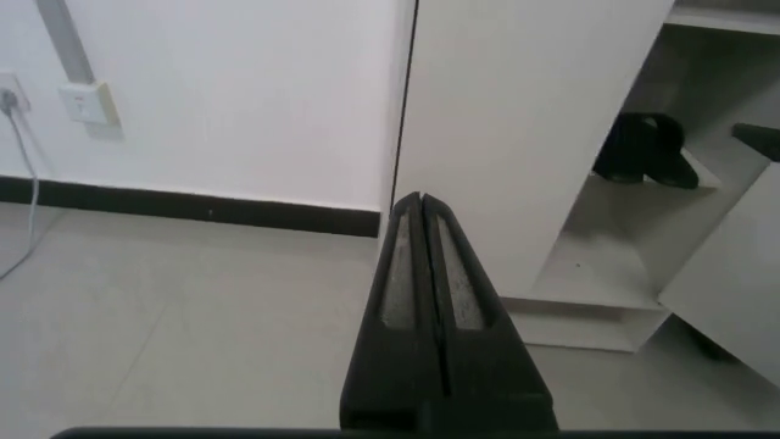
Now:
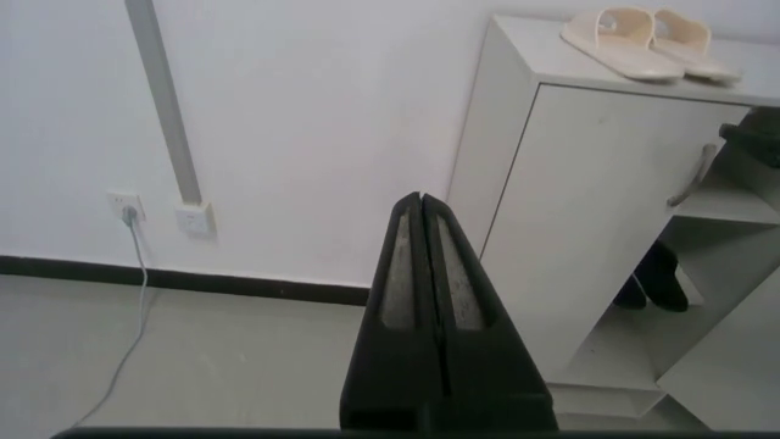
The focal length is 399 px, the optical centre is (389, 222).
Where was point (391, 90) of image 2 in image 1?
out of view
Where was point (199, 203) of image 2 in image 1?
[90, 81]
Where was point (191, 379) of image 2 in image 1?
[79, 300]
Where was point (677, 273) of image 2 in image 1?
[683, 152]
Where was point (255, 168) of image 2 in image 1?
[150, 31]
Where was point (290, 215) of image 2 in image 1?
[202, 100]
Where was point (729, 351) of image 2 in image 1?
[754, 235]
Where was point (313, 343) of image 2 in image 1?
[238, 266]
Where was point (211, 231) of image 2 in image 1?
[112, 124]
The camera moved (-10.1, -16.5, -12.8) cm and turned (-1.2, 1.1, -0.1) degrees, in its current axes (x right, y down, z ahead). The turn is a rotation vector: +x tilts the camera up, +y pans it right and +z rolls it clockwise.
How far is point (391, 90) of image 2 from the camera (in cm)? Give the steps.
Same point in image 1: out of view, so can't triangulate
Depth by eye: about 53.4 cm
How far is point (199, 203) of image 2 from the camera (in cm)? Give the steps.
Same point in image 1: (90, 81)
Lens distortion: small
Without the rotation = (90, 81) rotated by (1.2, -1.1, 0.1) degrees = (76, 69)
Disparity in y = 69 - 203 = -134 px
Pixels from centre = 69 - 222 = -153 px
Depth = (focal length * move down - pixels from centre * move ahead) / disparity = (399 * (-16.5) - (-153) * (-12.8)) / (-134) = (-6583.5 - 1958.4) / (-134) = -8541.9 / (-134) = 63.7 cm
